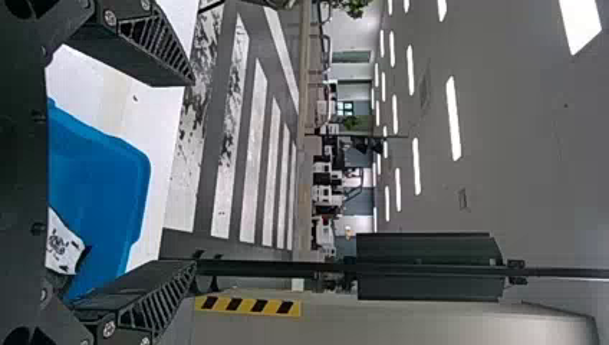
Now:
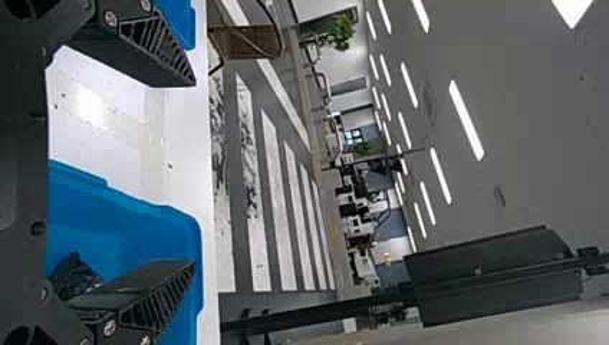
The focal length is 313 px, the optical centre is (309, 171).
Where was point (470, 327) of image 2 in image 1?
[401, 307]
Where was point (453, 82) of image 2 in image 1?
[451, 79]
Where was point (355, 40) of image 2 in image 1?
[370, 10]
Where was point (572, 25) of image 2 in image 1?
[574, 51]
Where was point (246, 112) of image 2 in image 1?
[240, 58]
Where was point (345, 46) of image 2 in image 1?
[358, 14]
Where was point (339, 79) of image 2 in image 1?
[344, 47]
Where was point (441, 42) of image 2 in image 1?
[452, 35]
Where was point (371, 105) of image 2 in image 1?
[369, 81]
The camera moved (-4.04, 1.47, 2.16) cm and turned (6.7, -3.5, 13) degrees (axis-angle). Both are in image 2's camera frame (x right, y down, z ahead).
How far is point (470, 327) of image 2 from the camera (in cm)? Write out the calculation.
Same point in image 1: (401, 307)
Lens distortion: small
With the camera's turn undone = (401, 307) rotated by (-6.7, 3.5, -13) degrees = (463, 328)
Disparity in x = 463 - 470 = -7 px, too small to triangulate
Depth: about 203.7 cm
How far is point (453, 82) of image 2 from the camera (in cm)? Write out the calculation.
Same point in image 1: (451, 79)
Lens distortion: small
With the camera's turn undone = (451, 79) rotated by (-6.7, 3.5, -13) degrees = (449, 84)
Disparity in x = 449 - 453 = -4 px, too small to triangulate
Depth: about 452.1 cm
